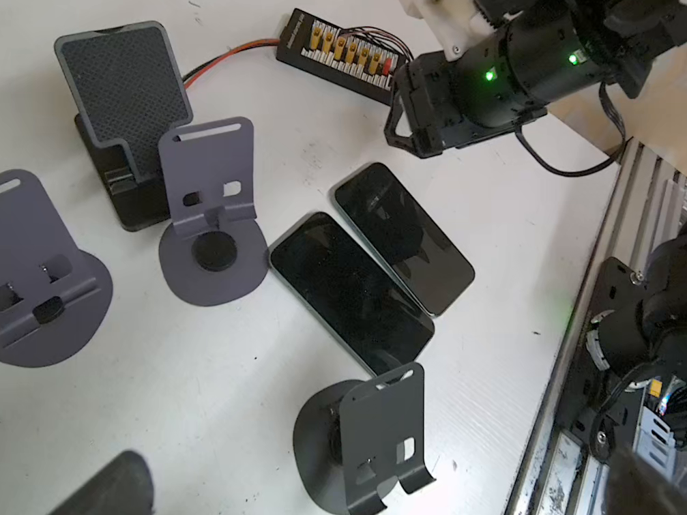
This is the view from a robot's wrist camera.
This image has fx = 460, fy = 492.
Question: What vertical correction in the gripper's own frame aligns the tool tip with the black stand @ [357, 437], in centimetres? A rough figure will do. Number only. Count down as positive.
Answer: 14

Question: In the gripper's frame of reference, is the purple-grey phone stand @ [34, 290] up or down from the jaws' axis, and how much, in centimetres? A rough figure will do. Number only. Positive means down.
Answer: 7

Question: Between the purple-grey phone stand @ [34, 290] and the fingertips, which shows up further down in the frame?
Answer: the fingertips

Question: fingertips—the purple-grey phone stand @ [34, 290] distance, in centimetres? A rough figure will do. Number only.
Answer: 27

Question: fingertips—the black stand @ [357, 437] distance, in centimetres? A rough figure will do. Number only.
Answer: 18

